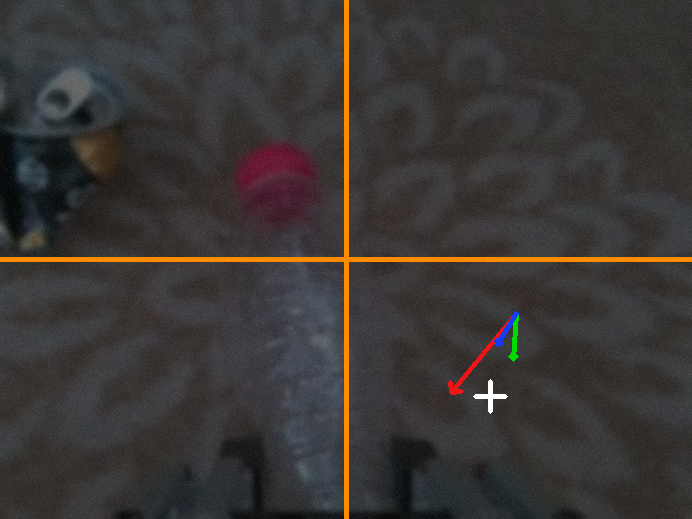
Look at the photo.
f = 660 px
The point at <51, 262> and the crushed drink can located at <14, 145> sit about 5 cm from each other.
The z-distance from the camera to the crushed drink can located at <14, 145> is 24 cm.
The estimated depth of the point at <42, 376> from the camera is 23 cm.
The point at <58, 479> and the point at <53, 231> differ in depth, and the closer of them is the point at <58, 479>.
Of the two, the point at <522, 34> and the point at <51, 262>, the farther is the point at <522, 34>.
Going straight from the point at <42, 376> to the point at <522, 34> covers 35 cm.
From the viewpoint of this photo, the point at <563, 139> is 38 cm away.
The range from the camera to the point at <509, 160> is 36 cm.
